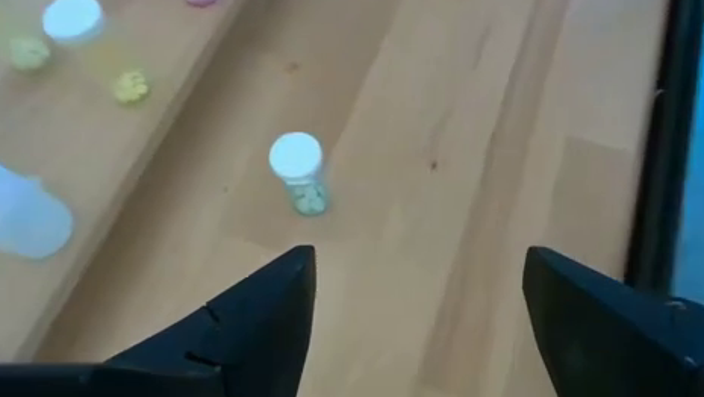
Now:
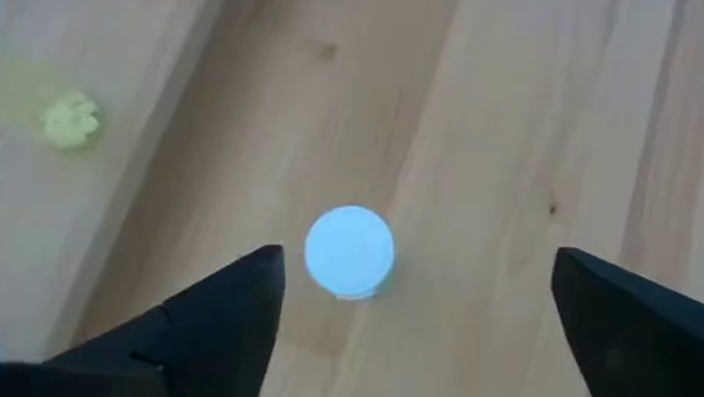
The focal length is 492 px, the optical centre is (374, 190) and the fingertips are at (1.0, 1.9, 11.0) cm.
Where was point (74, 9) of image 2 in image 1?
[135, 24]
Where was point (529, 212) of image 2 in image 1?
[419, 167]
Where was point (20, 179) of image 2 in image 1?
[93, 119]
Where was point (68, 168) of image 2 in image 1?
[123, 115]
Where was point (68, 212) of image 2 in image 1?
[122, 140]
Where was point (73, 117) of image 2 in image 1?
[132, 84]
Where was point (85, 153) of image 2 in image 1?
[136, 107]
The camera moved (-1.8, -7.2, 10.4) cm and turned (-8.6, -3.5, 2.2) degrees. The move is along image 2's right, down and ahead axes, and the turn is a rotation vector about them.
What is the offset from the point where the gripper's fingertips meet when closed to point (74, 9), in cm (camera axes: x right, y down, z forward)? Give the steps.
Match in image 1: (135, 24)
Lens distortion: small
Corrected for the turn = (135, 24) rotated by (8.6, 3.5, -2.2) degrees = (150, -48)
Disparity in x = 150 − 74 = 76 px
Pixels from centre = 150 − 374 = -224 px
Depth = (focal length × move right − pixels from centre × move ahead) ÷ disparity = (492 × (-1.8) − (-224) × 10.4) ÷ 76 = (-885.6 − (-2329.6)) ÷ 76 = 1444 ÷ 76 = 19.0 cm
Right of the camera ≈ -11.8 cm
Down from the camera ≈ -7.0 cm
From the fingertips = (right, down, depth) − fingertips = (-11.8, -7.0, 19.0) − (1.0, 1.9, 11.0) = (-12.8, -8.9, 8.0) cm
Between the fingers? no
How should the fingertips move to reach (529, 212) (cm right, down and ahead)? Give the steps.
Match in image 1: (419, 167)
Lens distortion: small
Corrected for the turn = (419, 167) rotated by (8.6, 3.5, -2.2) degrees = (448, 89)
Disparity in y = 89 − 212 = -123 px
Pixels from centre = 89 − 190 = -101 px
Depth = (focal length × move down − pixels from centre × move ahead) ÷ disparity = (492 × (-7.2) − (-101) × 10.4) ÷ (-123) = (-3542.4 − (-1050.4)) ÷ (-123) = -2492 ÷ (-123) = 20.3 cm
Right of the camera = (x − centre x) × depth ÷ focal length = (529 − 374) × 20.3 ÷ 492 = 6.4 cm
Down from the camera = (y − centre y) × depth ÷ focal length = (212 − 190) × 20.3 ÷ 492 = 0.9 cm
From the fingertips = (right, down, depth) − fingertips = (6.4, 0.9, 20.3) − (1.0, 1.9, 11.0) = (5.4, -1.0, 9.3) cm
Between the fingers? no
